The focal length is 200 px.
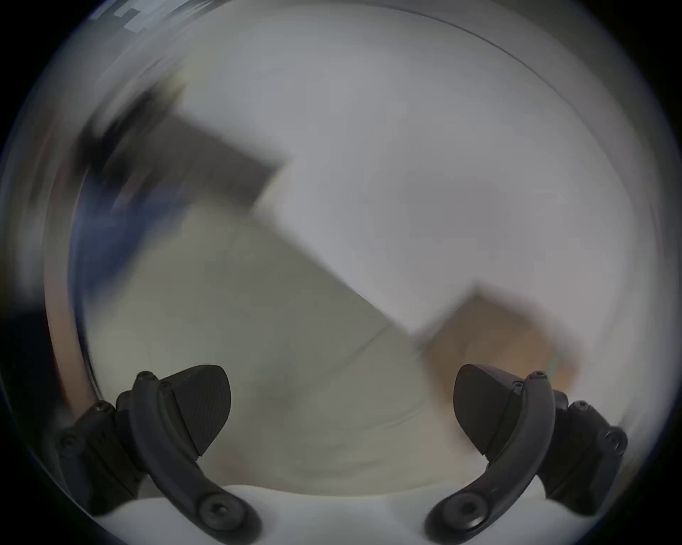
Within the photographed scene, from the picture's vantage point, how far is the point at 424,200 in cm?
106.1

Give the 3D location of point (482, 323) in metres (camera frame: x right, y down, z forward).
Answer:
(0.611, 0.219, 0.717)

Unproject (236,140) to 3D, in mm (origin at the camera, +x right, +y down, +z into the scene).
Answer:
(-549, -693, 819)

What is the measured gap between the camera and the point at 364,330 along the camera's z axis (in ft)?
2.62

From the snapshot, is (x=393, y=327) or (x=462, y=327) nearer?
(x=462, y=327)

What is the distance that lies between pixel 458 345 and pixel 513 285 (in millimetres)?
614

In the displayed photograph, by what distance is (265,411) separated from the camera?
0.29 meters

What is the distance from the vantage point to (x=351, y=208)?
1187 millimetres

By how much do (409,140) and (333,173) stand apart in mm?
534

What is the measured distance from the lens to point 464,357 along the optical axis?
671 millimetres

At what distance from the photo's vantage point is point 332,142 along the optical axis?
117.1 cm

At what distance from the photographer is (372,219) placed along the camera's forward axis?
1159 mm

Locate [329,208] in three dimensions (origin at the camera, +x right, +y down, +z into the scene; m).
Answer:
(-0.071, -0.404, 1.224)

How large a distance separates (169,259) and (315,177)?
105.5 cm

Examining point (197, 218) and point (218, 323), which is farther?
point (197, 218)

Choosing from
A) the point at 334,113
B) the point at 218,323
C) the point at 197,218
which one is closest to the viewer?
the point at 218,323

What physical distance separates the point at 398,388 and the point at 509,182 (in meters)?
1.31

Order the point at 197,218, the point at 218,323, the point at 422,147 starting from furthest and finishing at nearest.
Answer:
the point at 422,147 > the point at 197,218 > the point at 218,323

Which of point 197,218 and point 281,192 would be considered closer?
point 197,218

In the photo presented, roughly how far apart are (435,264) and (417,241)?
171mm

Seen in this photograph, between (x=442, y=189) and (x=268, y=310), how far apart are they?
1105mm

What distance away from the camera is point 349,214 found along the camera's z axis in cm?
119.4

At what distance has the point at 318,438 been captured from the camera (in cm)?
28.7
